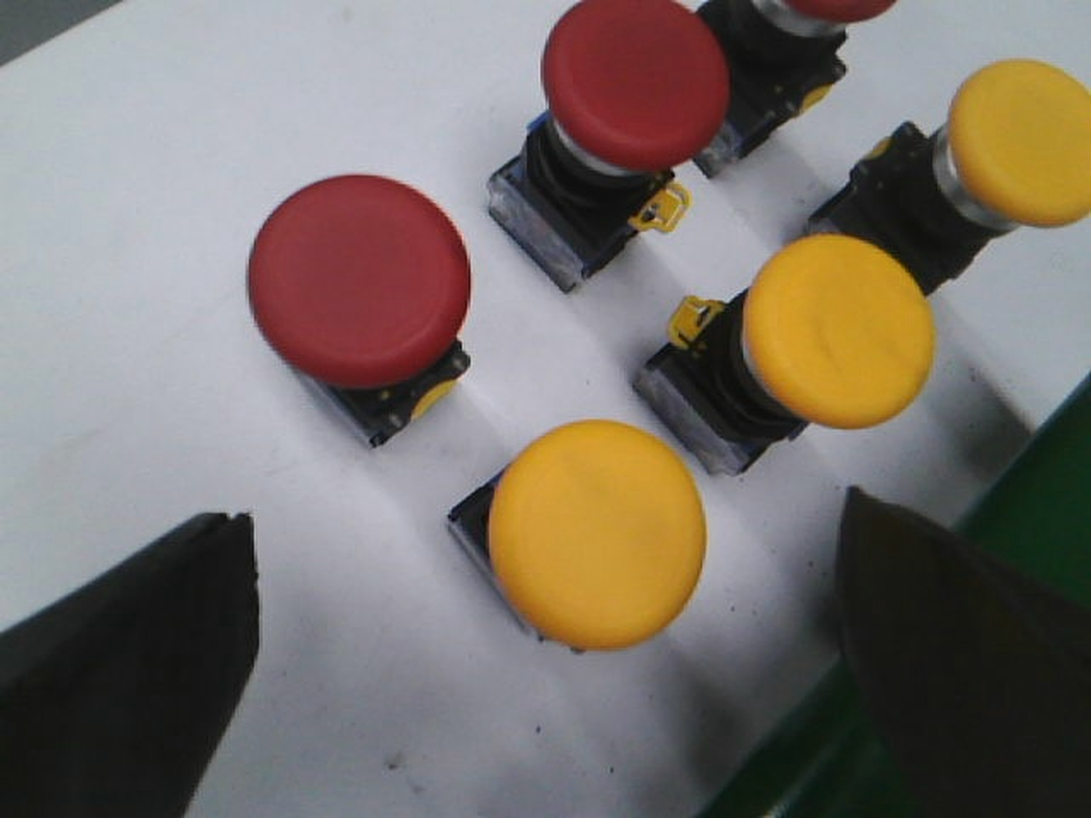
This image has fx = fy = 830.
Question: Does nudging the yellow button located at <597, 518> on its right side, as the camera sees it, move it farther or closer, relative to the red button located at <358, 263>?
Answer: closer

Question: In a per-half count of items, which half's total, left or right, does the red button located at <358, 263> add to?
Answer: left

